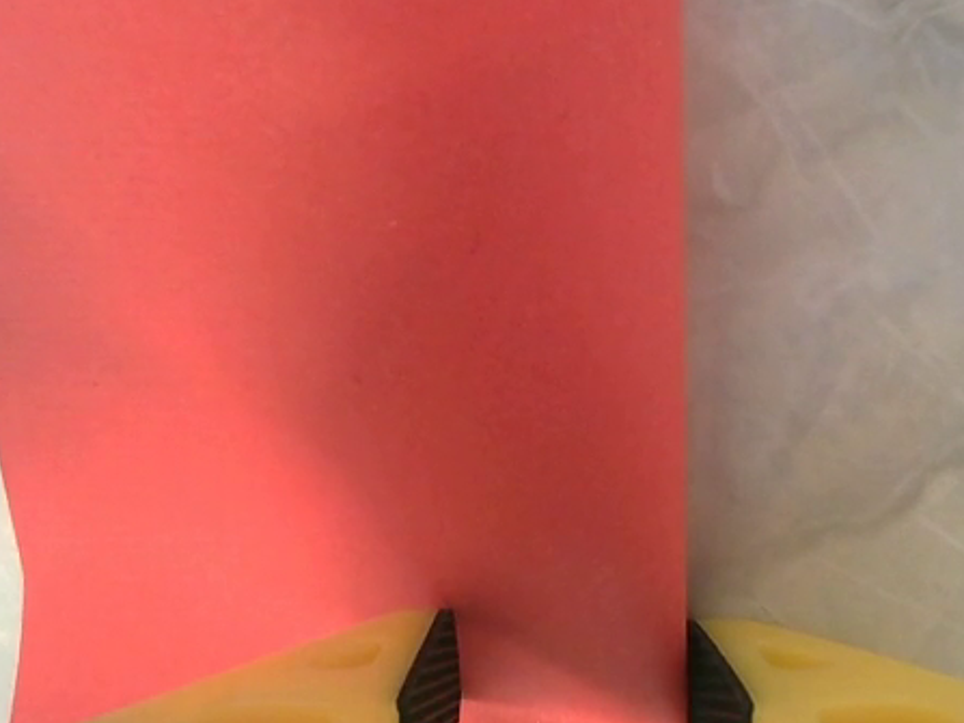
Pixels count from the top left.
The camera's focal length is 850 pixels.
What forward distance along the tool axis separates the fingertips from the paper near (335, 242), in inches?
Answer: 0.4 inches
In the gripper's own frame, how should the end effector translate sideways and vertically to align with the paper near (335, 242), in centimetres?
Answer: 2.4 centimetres to the left, 4.3 centimetres up
